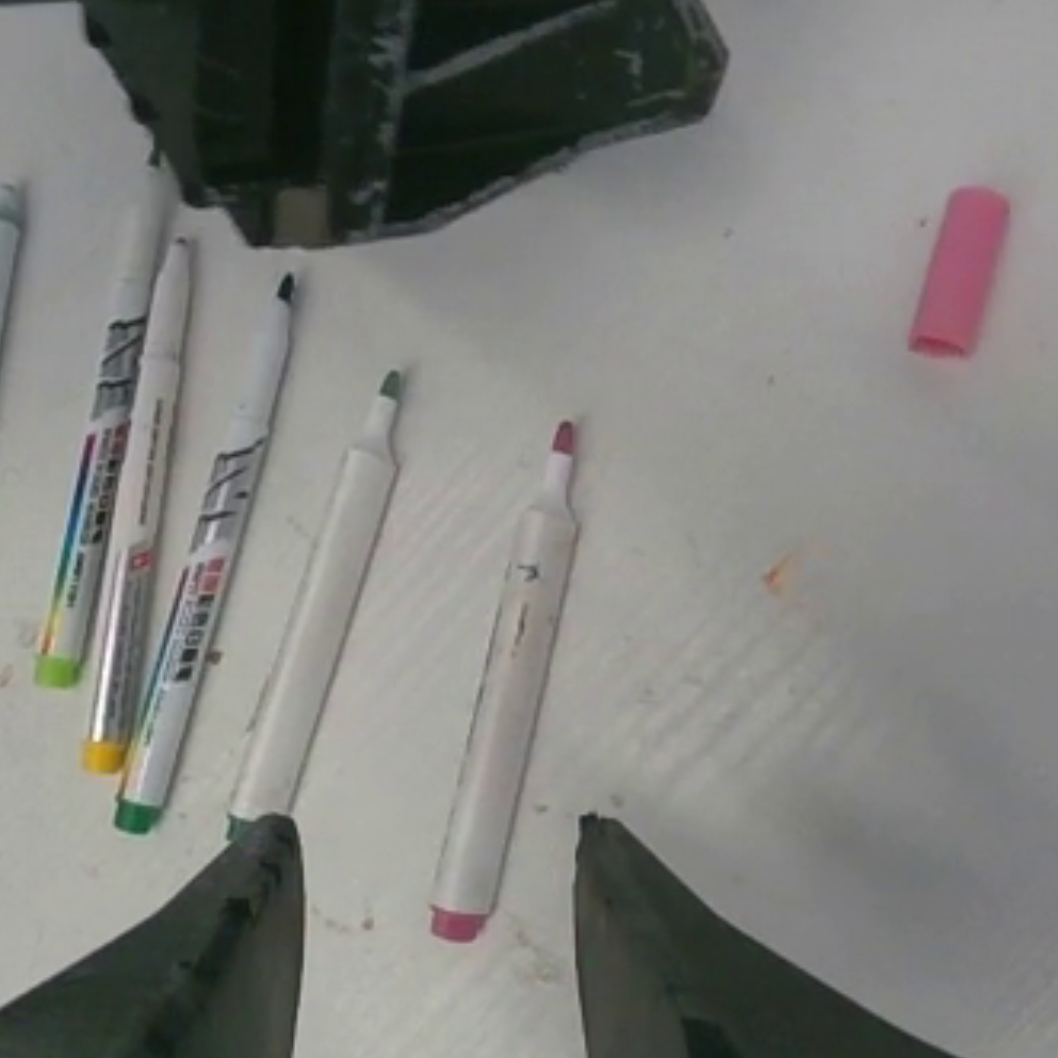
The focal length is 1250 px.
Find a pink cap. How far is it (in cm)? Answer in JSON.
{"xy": [976, 215], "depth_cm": 24.1}
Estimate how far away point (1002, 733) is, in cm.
23.9
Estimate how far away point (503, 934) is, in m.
0.27
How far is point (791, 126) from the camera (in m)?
0.26
